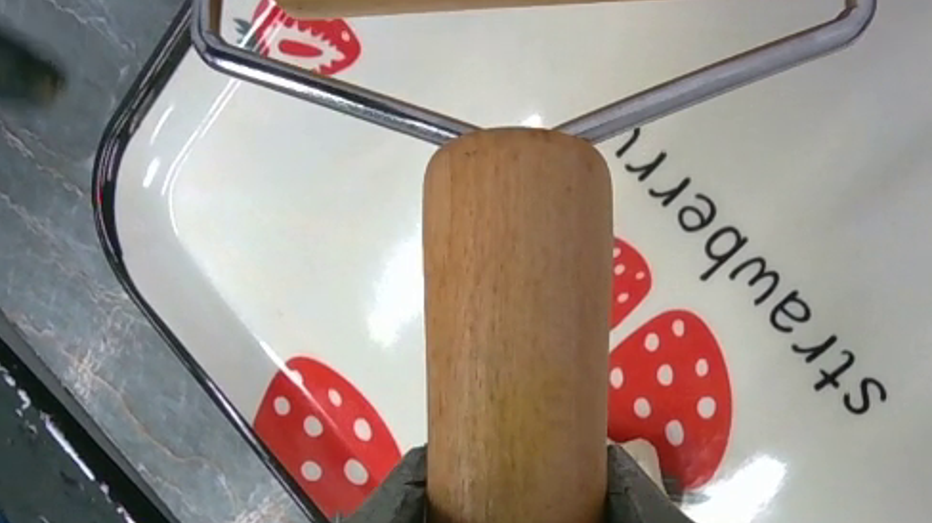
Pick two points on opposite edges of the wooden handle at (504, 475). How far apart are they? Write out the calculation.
True size: about 2.5 cm
Edges: (428, 475), (606, 475)
Size in the image = 606 - 428 = 178 px
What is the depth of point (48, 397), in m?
0.343
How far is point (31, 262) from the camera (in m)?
0.331
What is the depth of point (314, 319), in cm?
28.3
